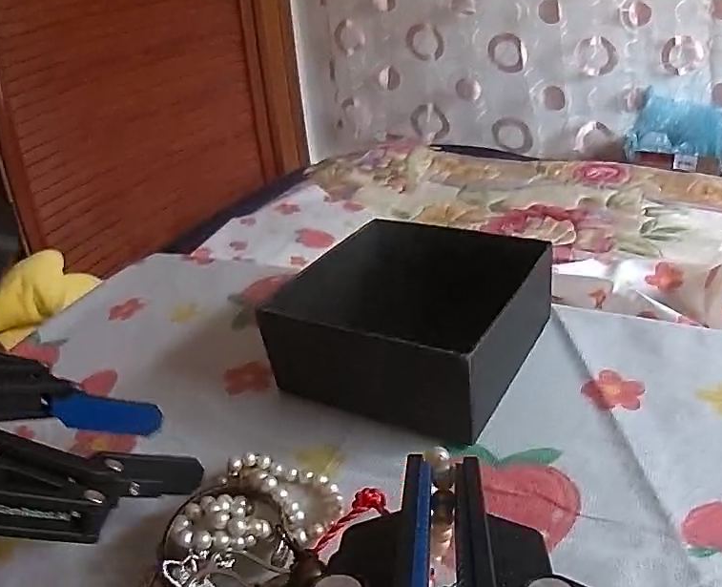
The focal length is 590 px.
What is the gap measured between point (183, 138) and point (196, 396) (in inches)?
38.36

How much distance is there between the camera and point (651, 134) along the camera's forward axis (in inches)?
69.11

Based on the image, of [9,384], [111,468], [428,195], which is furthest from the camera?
[428,195]

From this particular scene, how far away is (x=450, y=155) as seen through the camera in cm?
148.1

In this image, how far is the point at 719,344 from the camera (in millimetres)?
309

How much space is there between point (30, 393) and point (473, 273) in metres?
0.261

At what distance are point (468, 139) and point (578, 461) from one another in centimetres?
204.0

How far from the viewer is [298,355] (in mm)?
310

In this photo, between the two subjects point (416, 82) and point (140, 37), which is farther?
point (416, 82)

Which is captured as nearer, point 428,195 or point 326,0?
point 428,195

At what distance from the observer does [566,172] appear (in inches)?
52.10

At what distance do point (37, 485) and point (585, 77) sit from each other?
2.056m

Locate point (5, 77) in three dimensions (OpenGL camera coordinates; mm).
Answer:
(-590, 353, -785)

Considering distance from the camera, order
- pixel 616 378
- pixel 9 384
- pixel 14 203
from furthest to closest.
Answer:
pixel 14 203, pixel 616 378, pixel 9 384

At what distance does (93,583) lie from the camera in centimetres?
22.8

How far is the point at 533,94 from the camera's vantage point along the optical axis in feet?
6.419

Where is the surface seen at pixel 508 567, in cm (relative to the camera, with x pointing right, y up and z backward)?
(2.1, -4.1, -7.9)

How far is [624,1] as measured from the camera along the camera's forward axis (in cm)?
165.1

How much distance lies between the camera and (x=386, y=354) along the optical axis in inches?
10.71

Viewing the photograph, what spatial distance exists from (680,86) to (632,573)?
1981 millimetres

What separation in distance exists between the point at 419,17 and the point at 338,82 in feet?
1.454

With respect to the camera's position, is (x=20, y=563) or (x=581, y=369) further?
(x=581, y=369)

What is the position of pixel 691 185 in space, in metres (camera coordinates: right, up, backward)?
(0.737, 0.257, -1.166)
